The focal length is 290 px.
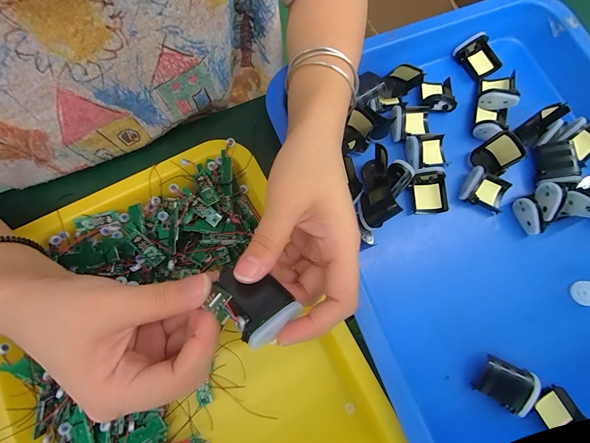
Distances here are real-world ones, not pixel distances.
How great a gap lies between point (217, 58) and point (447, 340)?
31.7 cm

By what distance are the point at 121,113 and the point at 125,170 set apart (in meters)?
0.075

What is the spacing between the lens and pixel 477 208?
0.293 m

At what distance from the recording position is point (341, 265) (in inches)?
6.08

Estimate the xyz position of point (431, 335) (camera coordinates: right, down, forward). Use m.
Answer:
(0.124, 0.103, 0.262)

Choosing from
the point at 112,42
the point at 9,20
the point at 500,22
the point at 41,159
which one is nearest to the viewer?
the point at 9,20

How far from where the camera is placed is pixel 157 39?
0.197m

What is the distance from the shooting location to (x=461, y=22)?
0.303 m

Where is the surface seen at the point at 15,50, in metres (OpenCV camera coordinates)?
(-0.159, -0.097, 0.164)

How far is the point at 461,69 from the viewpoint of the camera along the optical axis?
1.067 feet

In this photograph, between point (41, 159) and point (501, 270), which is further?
point (501, 270)

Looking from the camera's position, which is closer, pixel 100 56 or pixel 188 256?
pixel 100 56

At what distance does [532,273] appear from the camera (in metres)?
0.276

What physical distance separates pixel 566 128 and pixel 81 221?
469mm

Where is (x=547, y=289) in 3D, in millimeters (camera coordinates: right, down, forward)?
(238, 64, 272)

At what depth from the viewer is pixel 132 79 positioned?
21.1 centimetres

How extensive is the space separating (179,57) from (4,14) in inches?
3.65

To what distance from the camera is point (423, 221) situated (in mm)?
288

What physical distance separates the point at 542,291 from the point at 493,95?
0.198 m

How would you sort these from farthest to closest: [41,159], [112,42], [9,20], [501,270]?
[501,270], [41,159], [112,42], [9,20]

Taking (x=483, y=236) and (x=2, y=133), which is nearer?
(x=2, y=133)

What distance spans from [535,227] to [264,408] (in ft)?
0.971

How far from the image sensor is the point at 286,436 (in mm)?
240
